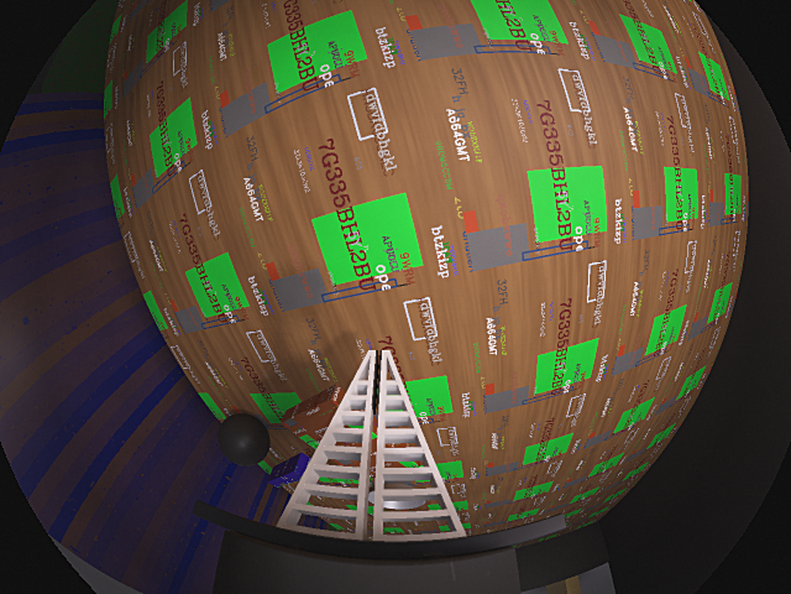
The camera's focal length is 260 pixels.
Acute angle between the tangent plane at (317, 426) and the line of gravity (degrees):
90
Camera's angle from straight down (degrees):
25
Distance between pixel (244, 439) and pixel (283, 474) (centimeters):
11
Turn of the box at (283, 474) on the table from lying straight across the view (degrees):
46
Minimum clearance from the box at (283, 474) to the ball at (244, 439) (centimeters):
4
